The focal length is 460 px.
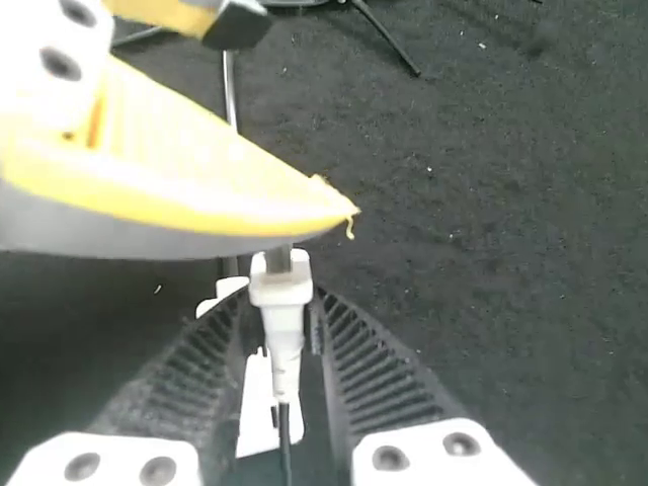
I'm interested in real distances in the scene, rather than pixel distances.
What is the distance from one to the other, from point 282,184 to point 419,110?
151 mm

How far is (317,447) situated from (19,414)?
0.319ft

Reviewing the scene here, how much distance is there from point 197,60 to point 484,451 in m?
0.182

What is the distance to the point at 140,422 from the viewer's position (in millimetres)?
80

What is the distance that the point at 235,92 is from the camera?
19.6 centimetres

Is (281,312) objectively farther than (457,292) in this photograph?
No

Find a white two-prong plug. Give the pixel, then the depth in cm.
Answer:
[275,339], 12.4 cm

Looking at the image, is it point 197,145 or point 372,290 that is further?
point 372,290

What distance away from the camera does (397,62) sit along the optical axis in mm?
221

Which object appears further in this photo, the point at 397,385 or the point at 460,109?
the point at 460,109

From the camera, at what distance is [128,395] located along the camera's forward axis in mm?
87

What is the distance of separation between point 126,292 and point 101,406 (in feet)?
0.125

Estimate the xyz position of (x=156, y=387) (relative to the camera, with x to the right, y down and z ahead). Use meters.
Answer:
(-0.031, 0.029, 0.088)

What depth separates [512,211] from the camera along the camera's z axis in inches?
8.31

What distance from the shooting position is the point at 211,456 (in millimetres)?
79

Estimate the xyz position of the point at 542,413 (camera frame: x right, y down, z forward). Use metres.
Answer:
(0.090, 0.071, 0.186)

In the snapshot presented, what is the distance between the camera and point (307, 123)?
20.0cm

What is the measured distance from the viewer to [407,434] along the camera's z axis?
0.076 metres
